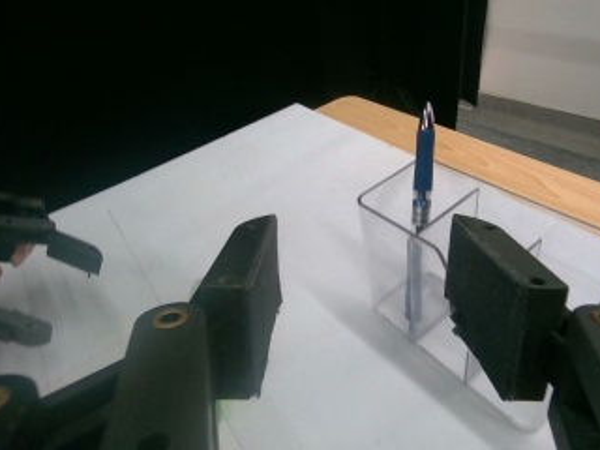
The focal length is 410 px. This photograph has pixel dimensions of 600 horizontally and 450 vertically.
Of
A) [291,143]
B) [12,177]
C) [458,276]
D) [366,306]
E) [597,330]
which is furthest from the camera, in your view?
[12,177]

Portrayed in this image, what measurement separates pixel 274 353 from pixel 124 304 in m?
0.15

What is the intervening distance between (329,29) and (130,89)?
0.65m

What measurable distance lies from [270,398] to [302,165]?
277 mm

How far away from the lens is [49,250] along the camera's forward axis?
32.4cm

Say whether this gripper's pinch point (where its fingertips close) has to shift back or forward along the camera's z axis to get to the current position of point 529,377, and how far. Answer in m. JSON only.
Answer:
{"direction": "back", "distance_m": 0.039}

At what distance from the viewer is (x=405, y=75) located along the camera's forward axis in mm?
1418

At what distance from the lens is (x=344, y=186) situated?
42.6cm

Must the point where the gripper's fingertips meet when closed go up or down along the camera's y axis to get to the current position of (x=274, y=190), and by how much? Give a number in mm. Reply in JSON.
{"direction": "up", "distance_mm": 44}

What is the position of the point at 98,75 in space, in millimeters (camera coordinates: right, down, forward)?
(-446, -332, 934)

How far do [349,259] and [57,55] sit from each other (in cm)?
84.9

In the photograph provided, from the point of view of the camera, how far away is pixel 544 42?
1.42m

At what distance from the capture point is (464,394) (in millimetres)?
237

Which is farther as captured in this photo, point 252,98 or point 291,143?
point 252,98

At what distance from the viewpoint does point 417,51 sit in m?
1.33

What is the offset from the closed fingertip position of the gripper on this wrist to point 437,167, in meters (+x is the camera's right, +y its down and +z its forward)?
(0.069, -0.042, 0.136)

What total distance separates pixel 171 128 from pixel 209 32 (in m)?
0.26

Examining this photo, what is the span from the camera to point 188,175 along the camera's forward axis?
50.5cm

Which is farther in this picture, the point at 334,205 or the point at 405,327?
the point at 334,205

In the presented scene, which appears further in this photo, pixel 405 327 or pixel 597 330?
pixel 405 327

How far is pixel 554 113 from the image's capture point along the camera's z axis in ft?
4.97

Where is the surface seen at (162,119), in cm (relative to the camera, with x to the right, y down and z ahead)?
(-34.8, -27.0, 106.0)

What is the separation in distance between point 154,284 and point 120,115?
761 millimetres

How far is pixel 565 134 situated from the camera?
1.50 metres

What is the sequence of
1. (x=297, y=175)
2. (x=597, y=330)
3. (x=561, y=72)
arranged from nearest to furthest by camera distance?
(x=597, y=330), (x=297, y=175), (x=561, y=72)

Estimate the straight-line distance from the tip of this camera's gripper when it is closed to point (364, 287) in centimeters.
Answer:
21.1

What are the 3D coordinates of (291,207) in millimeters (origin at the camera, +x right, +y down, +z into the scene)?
(-8, -18, 414)
